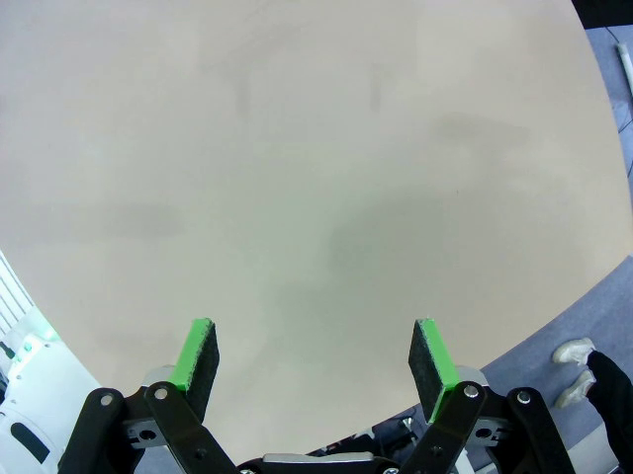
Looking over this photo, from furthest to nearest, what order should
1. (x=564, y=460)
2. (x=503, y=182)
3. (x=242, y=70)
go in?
1. (x=503, y=182)
2. (x=242, y=70)
3. (x=564, y=460)

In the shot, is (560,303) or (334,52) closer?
(334,52)

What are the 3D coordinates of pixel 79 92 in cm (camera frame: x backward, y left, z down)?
(-22.0, 18.9, -12.0)

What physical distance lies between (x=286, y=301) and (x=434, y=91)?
206 mm

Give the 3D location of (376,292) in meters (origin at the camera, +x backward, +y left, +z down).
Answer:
(-0.296, -0.049, 0.041)

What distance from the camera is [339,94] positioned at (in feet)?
0.796

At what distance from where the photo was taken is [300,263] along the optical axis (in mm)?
281

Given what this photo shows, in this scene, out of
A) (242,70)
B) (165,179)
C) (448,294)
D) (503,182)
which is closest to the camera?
(242,70)

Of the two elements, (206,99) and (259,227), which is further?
(259,227)

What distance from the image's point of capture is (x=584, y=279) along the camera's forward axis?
1.041 ft

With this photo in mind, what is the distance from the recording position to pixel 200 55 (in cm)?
22.4

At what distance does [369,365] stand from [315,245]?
0.433 feet

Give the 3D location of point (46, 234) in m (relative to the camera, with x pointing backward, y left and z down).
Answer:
(-0.253, 0.242, -0.008)

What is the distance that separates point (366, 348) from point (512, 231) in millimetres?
171

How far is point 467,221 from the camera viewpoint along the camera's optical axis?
0.927ft

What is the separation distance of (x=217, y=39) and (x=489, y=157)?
0.232 metres

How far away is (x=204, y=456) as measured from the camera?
0.065 meters

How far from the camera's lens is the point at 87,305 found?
0.278m

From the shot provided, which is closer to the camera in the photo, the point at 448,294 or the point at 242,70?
the point at 242,70

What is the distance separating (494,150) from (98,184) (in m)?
0.324

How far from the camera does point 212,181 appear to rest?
255 mm

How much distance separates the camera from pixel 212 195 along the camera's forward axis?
25.8 cm

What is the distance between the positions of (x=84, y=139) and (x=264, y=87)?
15.1 cm
